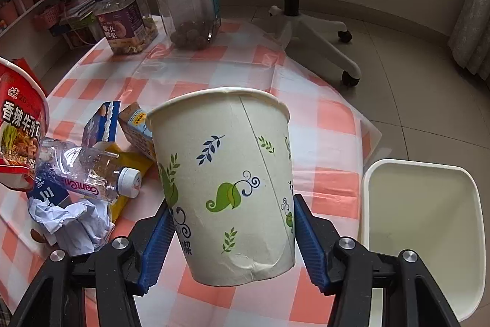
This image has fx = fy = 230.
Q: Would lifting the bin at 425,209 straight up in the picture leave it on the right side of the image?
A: yes
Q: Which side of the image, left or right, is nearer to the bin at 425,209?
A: right
